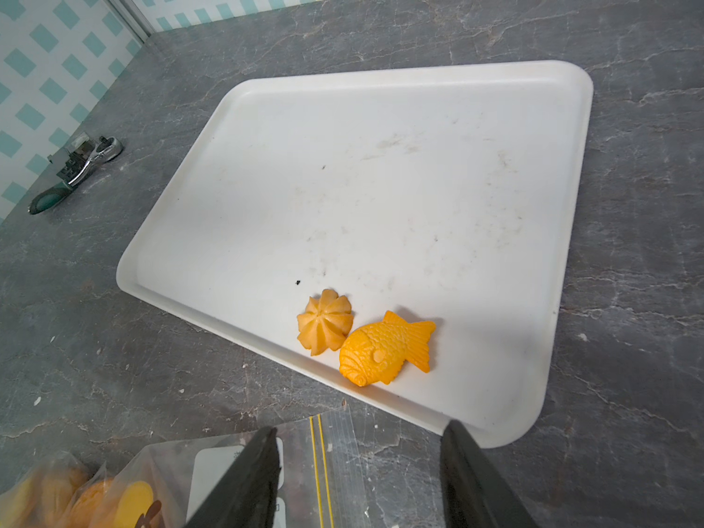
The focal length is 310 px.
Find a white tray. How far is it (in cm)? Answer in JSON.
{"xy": [385, 185], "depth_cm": 26.6}
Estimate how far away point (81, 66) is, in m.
0.601
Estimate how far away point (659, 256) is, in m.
0.183
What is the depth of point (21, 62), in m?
0.531
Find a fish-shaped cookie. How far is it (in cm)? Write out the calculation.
Pixel: (388, 342)
Endpoints: (343, 344), (429, 356)
Size in pixels = sqrt((429 - 343)^2 + (356 - 344)^2) = 87 px
Actual size ≈ 5.4 cm
Depth = focal length * actual size / size in pixels = 310 * 5.4 / 87 = 19.2 cm
